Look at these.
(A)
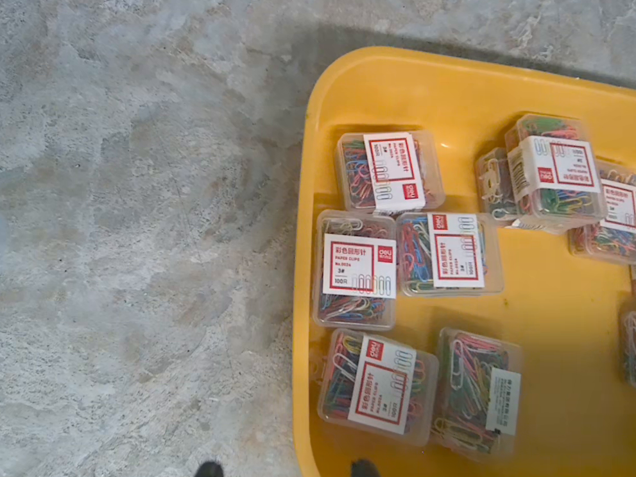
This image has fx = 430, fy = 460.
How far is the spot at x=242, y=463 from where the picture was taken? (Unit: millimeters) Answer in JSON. {"estimate_mm": 260}
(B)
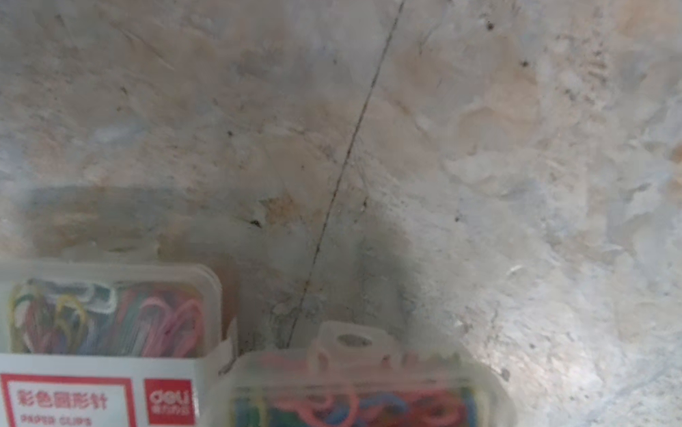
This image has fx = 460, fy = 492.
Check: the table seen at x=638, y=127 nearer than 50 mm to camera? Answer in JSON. {"estimate": false}
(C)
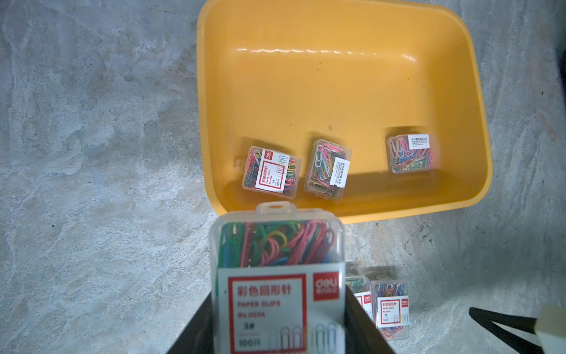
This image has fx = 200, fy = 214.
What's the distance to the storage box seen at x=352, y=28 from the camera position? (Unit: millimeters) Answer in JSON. {"estimate_mm": 271}
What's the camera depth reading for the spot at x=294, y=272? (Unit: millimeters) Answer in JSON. {"estimate_mm": 66}
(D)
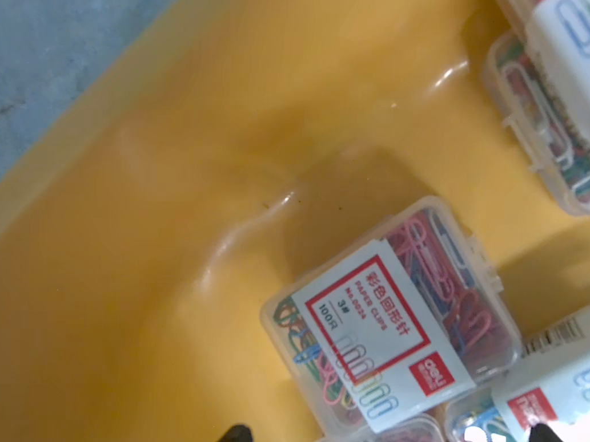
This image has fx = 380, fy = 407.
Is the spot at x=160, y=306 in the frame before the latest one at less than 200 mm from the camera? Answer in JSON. {"estimate": false}
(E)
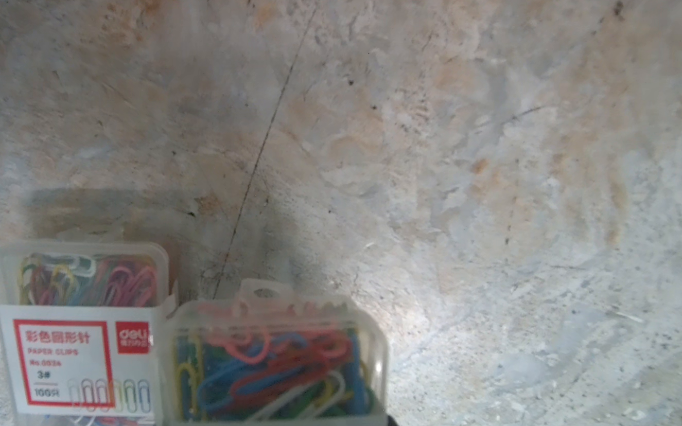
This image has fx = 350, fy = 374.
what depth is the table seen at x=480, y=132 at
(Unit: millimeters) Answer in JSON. {"estimate_mm": 132}
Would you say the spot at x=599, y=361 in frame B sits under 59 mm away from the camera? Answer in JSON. {"estimate": false}
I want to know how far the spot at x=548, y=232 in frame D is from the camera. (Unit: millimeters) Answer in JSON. {"estimate_mm": 108}
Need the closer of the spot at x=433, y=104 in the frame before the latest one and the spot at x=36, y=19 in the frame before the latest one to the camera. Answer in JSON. {"estimate": "spot at x=433, y=104 in the frame before the latest one"}
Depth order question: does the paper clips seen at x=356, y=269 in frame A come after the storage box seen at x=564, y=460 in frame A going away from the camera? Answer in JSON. {"estimate": false}
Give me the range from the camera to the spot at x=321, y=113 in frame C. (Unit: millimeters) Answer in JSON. {"estimate_mm": 294}
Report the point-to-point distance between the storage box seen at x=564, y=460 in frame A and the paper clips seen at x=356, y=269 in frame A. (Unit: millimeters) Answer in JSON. {"estimate_mm": 200}
